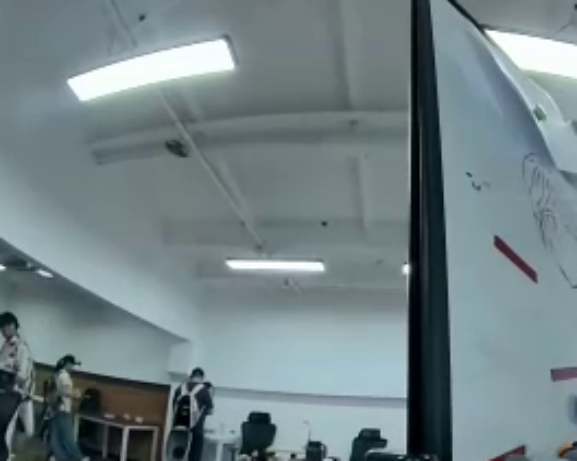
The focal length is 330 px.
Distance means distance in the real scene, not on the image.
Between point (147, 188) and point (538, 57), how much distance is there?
413.4cm

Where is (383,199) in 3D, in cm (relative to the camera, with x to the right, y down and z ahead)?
(101.3, -35.8, 355.8)

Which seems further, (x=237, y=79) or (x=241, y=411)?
(x=241, y=411)

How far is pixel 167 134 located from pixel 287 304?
9.277 feet

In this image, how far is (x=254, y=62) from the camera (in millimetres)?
2718

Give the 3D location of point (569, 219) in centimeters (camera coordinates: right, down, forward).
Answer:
(34.3, -3.0, 31.7)

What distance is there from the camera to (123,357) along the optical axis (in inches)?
192.40

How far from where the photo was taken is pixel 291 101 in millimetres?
2937

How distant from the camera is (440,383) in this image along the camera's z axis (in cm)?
13.4

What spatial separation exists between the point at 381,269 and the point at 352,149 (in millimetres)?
2029

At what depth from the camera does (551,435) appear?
0.151 metres

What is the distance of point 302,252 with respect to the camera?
4577 mm

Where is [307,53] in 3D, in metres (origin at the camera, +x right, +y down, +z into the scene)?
(0.080, -1.374, 2.556)

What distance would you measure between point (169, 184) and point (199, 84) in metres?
1.450

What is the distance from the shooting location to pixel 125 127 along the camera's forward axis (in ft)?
11.346

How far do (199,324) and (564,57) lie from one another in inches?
211.17

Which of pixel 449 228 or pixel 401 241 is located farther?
pixel 401 241

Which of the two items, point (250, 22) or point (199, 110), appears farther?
point (199, 110)

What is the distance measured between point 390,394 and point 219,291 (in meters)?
3.121

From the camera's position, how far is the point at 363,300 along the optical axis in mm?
4617

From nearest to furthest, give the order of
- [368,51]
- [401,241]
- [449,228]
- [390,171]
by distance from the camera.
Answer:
1. [449,228]
2. [368,51]
3. [390,171]
4. [401,241]

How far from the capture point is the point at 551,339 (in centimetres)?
19.6

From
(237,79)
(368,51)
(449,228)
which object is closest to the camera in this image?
(449,228)
